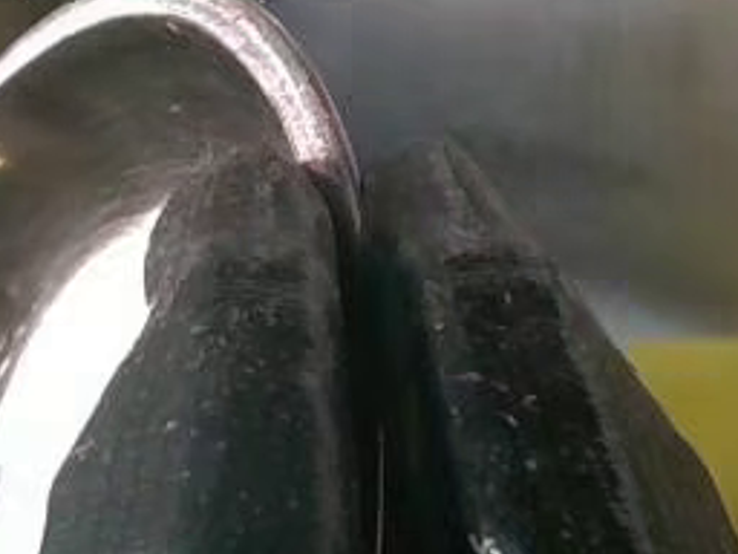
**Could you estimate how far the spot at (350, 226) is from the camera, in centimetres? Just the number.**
9.4

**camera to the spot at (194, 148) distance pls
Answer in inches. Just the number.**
6.9

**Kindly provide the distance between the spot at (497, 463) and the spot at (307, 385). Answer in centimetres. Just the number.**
1.1

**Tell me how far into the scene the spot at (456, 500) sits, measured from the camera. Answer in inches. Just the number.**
2.5

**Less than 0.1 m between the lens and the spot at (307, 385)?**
yes

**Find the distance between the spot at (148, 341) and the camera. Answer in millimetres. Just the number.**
72

